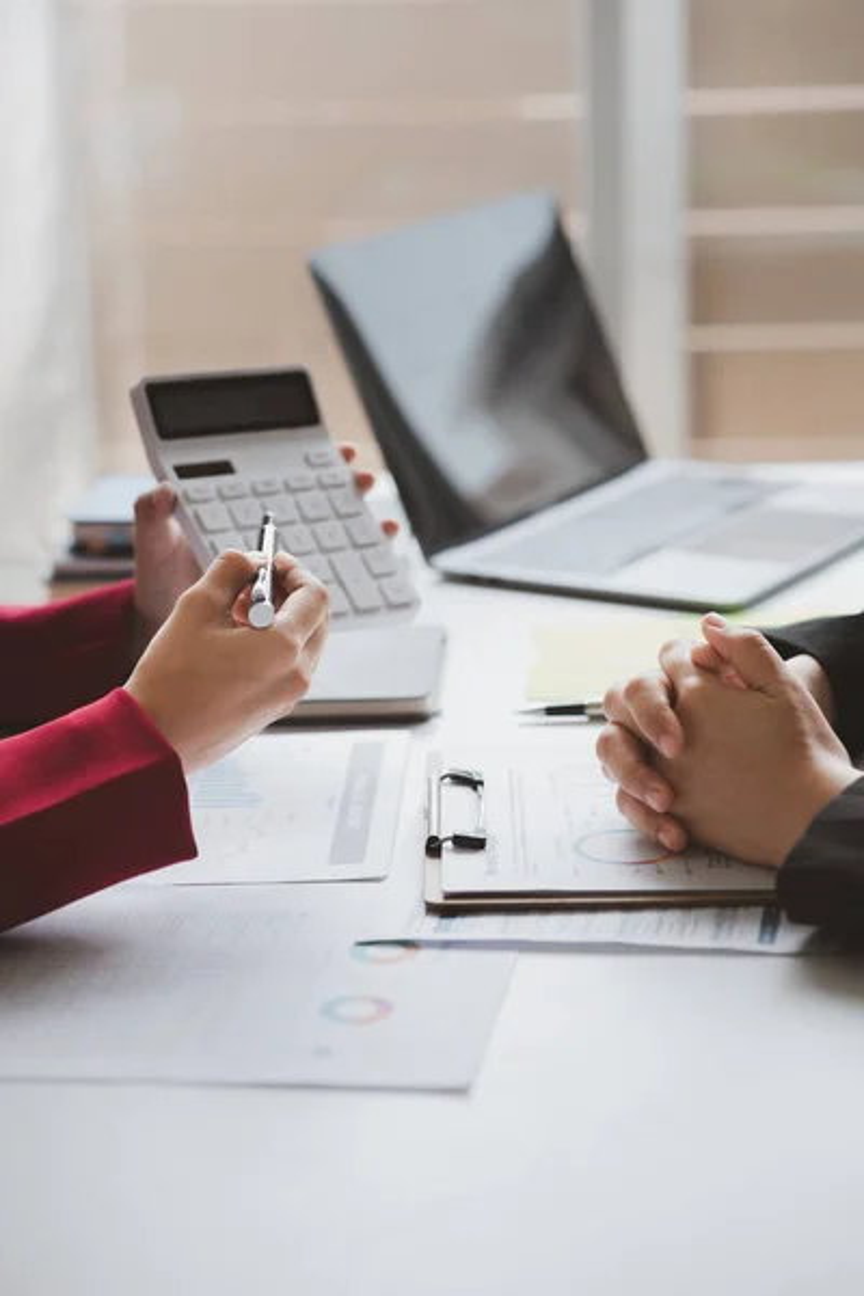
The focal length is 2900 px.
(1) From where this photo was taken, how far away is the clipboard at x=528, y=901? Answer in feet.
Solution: approx. 5.1 feet
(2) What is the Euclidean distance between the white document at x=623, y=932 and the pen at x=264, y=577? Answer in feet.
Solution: approx. 0.9 feet
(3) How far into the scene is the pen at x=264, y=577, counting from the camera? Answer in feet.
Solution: approx. 5.3 feet
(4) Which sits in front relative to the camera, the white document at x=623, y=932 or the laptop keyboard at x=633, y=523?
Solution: the white document
